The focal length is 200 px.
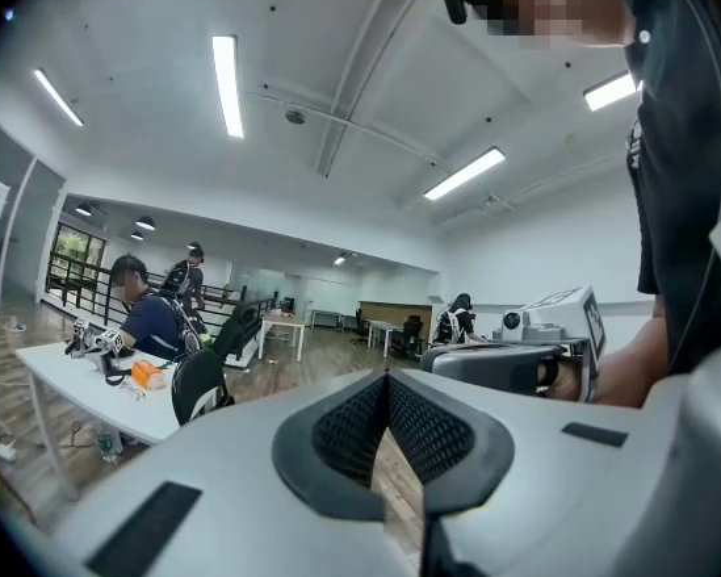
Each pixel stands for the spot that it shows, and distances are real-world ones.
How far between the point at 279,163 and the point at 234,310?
8.942 ft

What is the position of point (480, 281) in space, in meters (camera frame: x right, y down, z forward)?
(2.082, -0.091, 3.070)

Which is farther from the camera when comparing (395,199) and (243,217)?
(395,199)

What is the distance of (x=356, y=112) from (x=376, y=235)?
2.078 metres

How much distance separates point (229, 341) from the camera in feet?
4.184

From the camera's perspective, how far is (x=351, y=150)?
250.5 cm

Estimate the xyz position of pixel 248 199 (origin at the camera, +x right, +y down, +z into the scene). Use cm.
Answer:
(-182.9, -139.8, 281.1)

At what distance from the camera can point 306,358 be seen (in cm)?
390.6

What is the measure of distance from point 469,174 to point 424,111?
92.3 centimetres

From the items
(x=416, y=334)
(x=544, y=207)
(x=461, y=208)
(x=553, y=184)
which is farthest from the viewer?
(x=416, y=334)

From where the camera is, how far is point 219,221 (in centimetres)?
269.7

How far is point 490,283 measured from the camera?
9.410 ft

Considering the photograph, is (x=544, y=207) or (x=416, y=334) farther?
(x=416, y=334)

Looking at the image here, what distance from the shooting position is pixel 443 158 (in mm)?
2329

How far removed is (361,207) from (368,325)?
3.816 metres

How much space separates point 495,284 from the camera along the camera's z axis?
276.9 cm

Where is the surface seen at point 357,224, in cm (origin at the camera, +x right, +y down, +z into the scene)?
(-6.0, -116.0, 343.2)

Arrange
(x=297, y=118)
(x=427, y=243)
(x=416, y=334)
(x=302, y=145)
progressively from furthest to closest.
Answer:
(x=416, y=334)
(x=427, y=243)
(x=302, y=145)
(x=297, y=118)

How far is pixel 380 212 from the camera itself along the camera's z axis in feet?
11.793

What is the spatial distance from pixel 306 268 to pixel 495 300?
16.803 ft

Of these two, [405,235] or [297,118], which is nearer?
[297,118]

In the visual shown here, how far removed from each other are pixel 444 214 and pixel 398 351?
12.033 feet

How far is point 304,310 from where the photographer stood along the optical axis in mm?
6486
